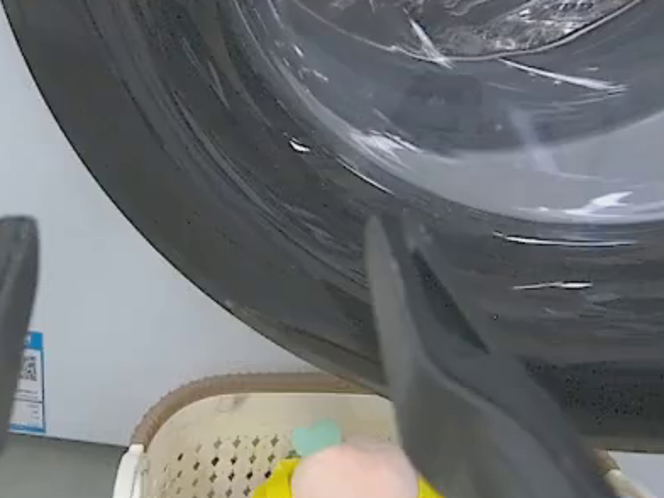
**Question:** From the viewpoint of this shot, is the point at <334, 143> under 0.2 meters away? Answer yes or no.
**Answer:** No

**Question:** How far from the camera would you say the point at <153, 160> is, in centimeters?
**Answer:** It's roughly 41.1 centimeters from the lens.

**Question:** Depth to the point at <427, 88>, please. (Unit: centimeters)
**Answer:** 47.0 centimeters.

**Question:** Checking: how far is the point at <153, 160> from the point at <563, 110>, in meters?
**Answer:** My estimate is 0.225 meters.

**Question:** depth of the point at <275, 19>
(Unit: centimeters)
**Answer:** Depth: 42.5 centimeters.

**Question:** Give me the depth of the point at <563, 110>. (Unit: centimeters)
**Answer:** It's 46.8 centimeters away.

